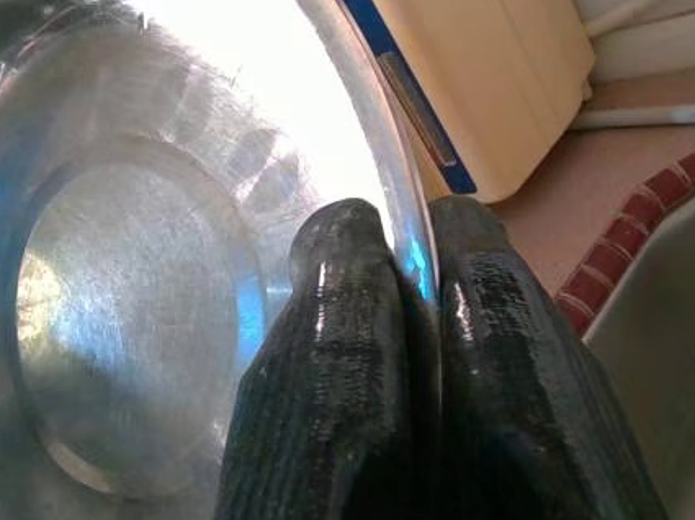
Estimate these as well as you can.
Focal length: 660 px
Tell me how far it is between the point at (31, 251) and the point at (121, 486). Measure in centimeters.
6.1
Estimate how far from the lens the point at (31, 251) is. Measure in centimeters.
16.5
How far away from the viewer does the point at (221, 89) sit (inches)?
5.0
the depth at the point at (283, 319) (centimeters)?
7.2
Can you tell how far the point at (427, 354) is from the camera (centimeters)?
7.4
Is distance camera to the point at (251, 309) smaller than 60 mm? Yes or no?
no
